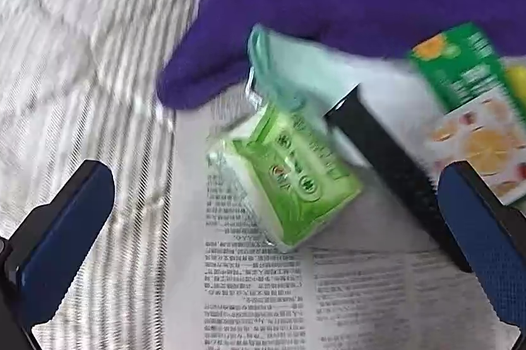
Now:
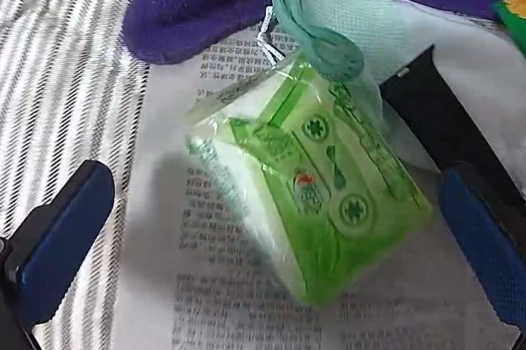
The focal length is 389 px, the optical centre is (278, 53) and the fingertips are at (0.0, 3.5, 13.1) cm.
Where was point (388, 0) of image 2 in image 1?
[328, 57]
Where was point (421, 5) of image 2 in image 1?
[357, 56]
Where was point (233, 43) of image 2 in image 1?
[231, 93]
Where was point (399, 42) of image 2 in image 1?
[337, 85]
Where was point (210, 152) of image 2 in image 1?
[221, 160]
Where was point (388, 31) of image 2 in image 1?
[329, 78]
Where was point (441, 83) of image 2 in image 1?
[363, 109]
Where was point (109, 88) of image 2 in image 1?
[150, 130]
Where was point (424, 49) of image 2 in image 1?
[352, 88]
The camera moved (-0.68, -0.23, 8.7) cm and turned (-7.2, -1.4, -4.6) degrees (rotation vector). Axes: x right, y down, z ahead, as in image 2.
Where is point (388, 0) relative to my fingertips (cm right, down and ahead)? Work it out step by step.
In image 1: (328, 57)
Lens distortion: small
With the camera's turn undone = (328, 57) rotated by (7.2, 1.4, 4.6) degrees = (340, 12)
Parallax in x = 340 - 388 = -48 px
Pixels from centre = 340 - 278 = 62 px
Depth = (focal length · move right - pixels from centre · move ahead) / parallax = (389 · (-0.68) - 62 · 8.7) / (-48) = (-264.52 - 539.4) / (-48) = -803.92 / (-48) = 16.7 cm
Right of the camera ≈ 4.9 cm
Down from the camera ≈ -2.4 cm
From the fingertips = (right, down, depth) - fingertips = (4.9, -2.4, 16.7) - (0.0, 3.5, 13.1) = (4.9, -5.9, 3.6) cm
Is that point where the fingertips would close? no
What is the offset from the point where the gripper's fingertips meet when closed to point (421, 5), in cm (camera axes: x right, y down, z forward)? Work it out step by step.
In image 1: (357, 56)
Lens distortion: too large to triangulate
Depth by eye ≈ 17.1 cm
Right of the camera ≈ 6.7 cm
Down from the camera ≈ -2.2 cm
From the fingertips = (right, down, depth) - fingertips = (6.7, -2.2, 17.1) - (0.0, 3.5, 13.1) = (6.7, -5.7, 4.0) cm
Is that point where the fingertips would close? no
